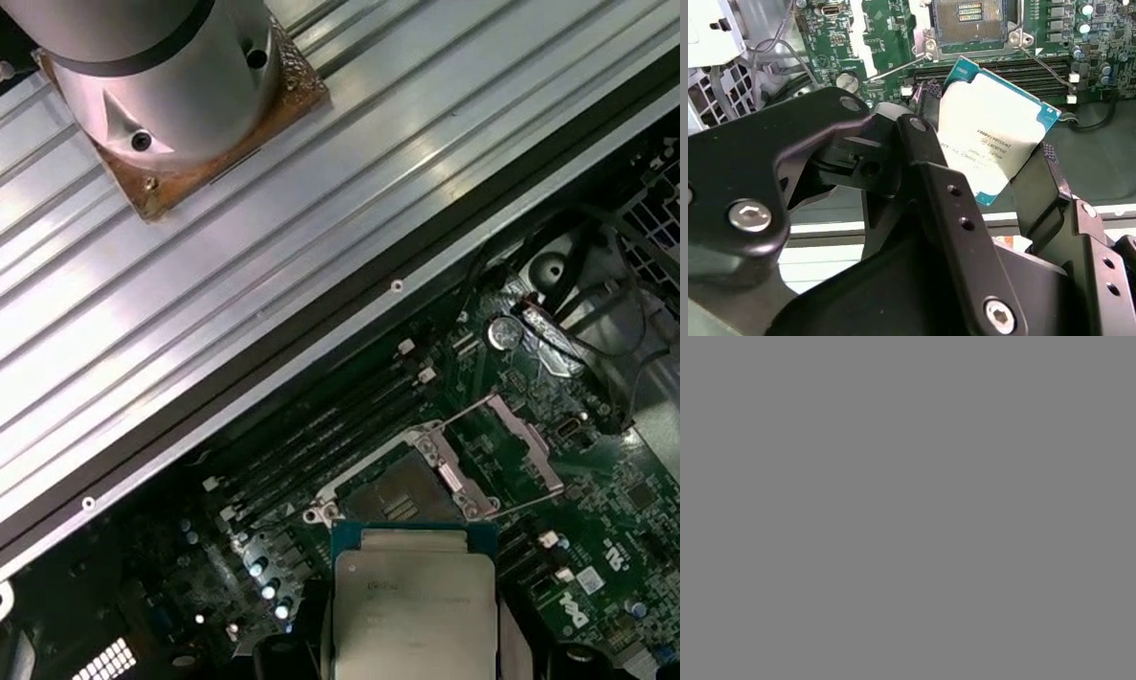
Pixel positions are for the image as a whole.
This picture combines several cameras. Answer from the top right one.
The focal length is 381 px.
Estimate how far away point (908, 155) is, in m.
0.100
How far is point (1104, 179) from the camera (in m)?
0.266
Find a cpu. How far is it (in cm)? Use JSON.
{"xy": [995, 137], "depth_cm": 14.7}
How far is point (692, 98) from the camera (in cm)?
27.5
